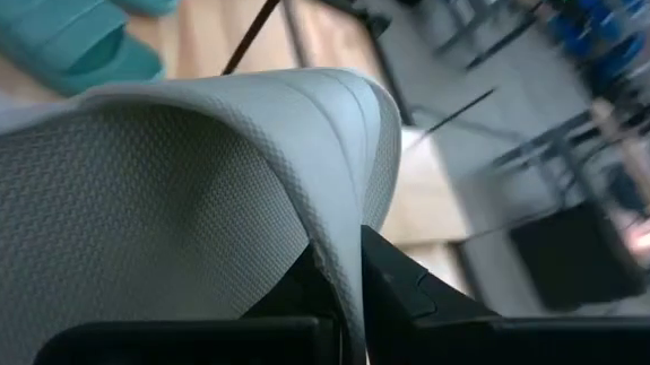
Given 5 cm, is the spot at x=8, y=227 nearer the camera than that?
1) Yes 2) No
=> 2) No
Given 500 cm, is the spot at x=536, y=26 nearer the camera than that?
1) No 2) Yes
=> 2) Yes
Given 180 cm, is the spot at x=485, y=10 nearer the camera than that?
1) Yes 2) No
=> 2) No
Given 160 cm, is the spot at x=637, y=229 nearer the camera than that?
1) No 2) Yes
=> 1) No
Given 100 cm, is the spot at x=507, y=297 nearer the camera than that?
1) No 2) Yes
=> 1) No
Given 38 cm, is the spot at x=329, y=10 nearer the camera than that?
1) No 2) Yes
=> 1) No
